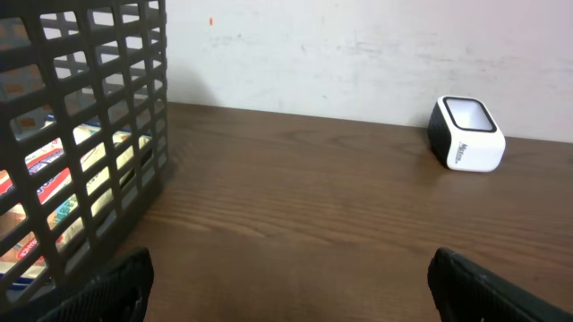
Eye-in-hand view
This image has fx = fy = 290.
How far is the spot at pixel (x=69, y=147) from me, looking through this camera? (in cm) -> 18.8 centimetres
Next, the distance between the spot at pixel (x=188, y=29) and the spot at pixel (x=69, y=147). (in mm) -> 425 millimetres
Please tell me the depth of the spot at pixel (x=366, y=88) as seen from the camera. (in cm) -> 57.9 centimetres
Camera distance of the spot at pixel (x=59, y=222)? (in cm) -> 19.5 centimetres
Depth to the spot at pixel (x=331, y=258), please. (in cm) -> 30.2 centimetres
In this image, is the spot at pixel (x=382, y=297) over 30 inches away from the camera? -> nope
